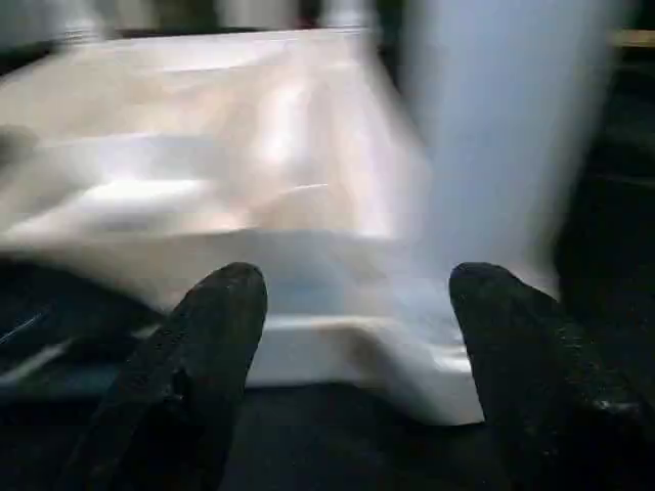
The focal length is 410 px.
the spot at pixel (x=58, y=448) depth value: 166 mm
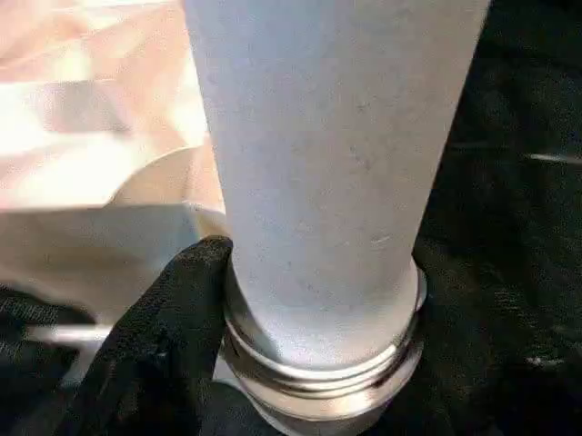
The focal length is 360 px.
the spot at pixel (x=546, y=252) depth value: 187 mm
